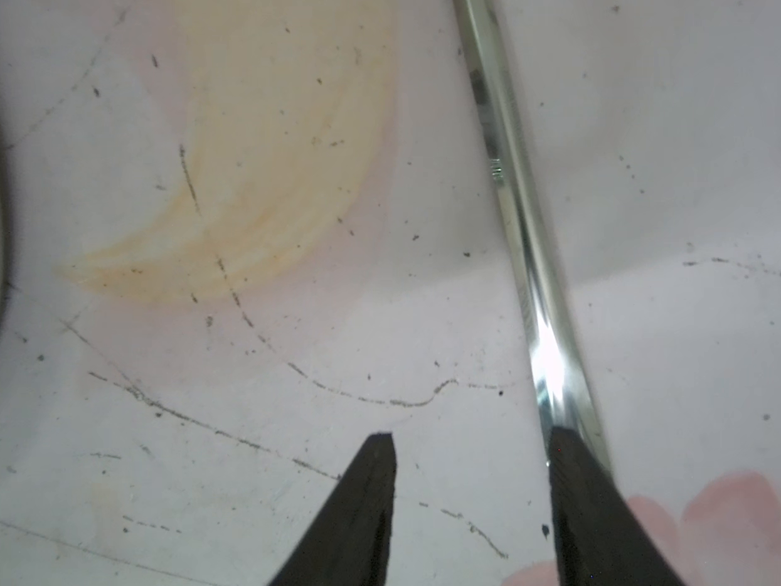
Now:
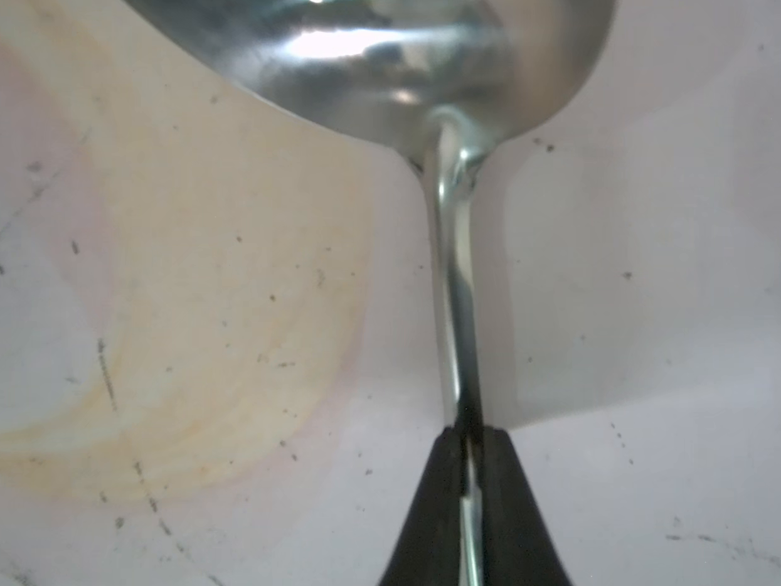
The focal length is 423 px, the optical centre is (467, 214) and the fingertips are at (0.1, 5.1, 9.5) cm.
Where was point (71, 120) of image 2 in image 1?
out of view
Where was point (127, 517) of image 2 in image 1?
[215, 314]
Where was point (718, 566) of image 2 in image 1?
[734, 287]
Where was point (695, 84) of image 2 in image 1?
out of view
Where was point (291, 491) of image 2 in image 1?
[351, 267]
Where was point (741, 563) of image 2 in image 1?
[754, 281]
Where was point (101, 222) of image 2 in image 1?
[174, 34]
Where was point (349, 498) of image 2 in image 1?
[401, 265]
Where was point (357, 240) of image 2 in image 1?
[384, 14]
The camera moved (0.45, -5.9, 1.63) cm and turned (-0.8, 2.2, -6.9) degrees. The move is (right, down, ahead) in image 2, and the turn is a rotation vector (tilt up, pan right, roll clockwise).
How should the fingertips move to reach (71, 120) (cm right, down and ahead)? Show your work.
Same point in image 1: out of view, so can't triangulate
Depth by eye ≈ 9.1 cm
Right of the camera = (x - centre x) · depth / focal length = (71 - 467) · 9.1 / 423 = -8.5 cm
Down from the camera = (y - centre y) · depth / focal length = (120 - 214) · 9.1 / 423 = -2.0 cm
Offset = (right, down, depth) - fingertips = (-8.5, -2.0, 9.1) - (0.1, 5.1, 9.5) = (-8.6, -7.1, -0.4) cm
Between the fingers? no
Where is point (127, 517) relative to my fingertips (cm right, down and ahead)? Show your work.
Same point in image 1: (215, 314)
Lens distortion: small
Without the rotation = (215, 314) rotated by (0.8, -2.2, 6.9) degrees = (183, 278)
Disparity in y = 278 - 517 = -239 px
Pixels from centre = 278 - 214 = 64 px
Depth = (focal length · move down - pixels from centre · move ahead) / disparity = (423 · (-5.9) - 64 · 1.63) / (-239) = (-2495.7 - 104.32) / (-239) = -2600.02 / (-239) = 10.9 cm
Right of the camera ≈ -8.8 cm
Down from the camera ≈ 7.3 cm
Offset = (right, down, depth) - fingertips = (-8.8, 7.3, 10.9) - (0.1, 5.1, 9.5) = (-8.9, 2.2, 1.4) cm
Between the fingers? no
